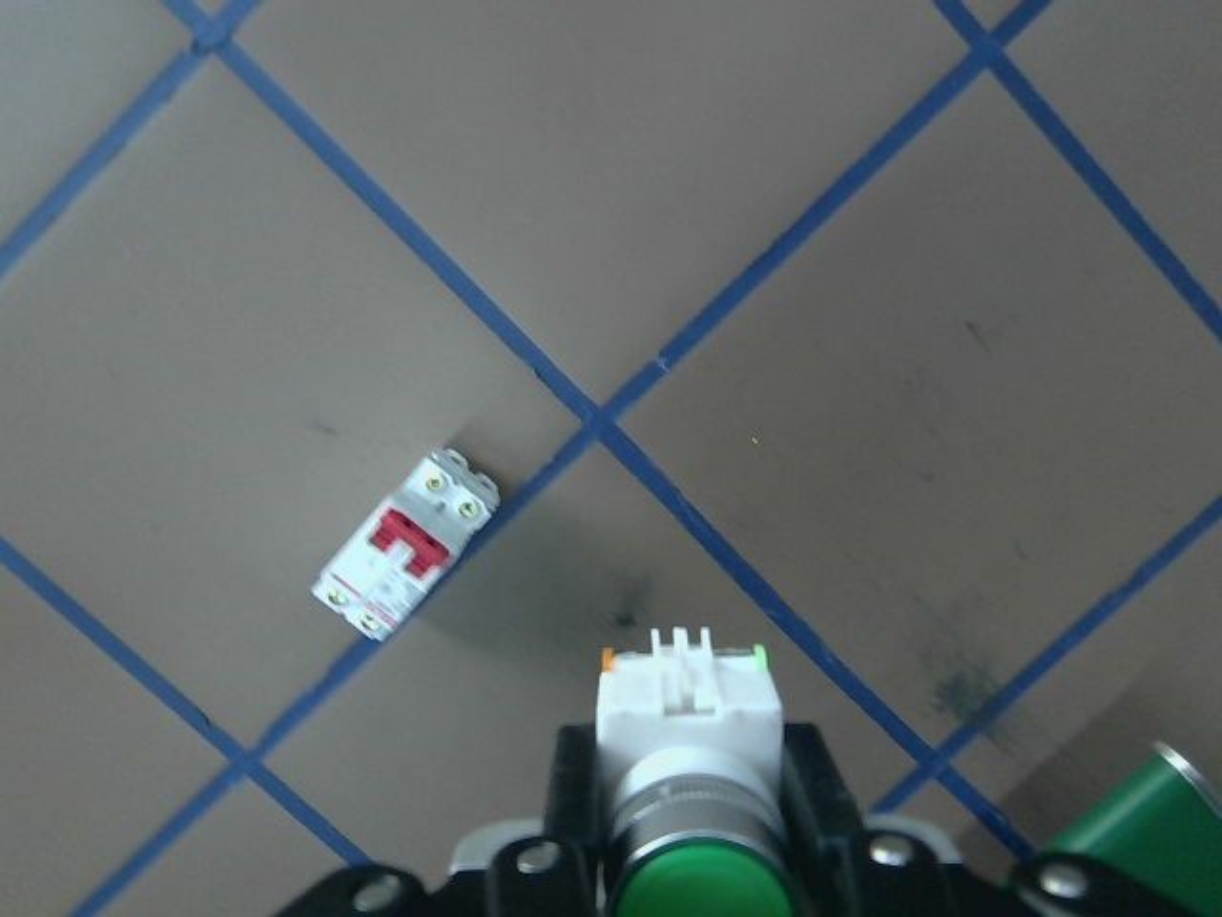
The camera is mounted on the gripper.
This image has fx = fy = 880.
the white circuit breaker len (metres) ... 0.085
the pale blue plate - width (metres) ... No pale blue plate in view
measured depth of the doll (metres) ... No doll in this image
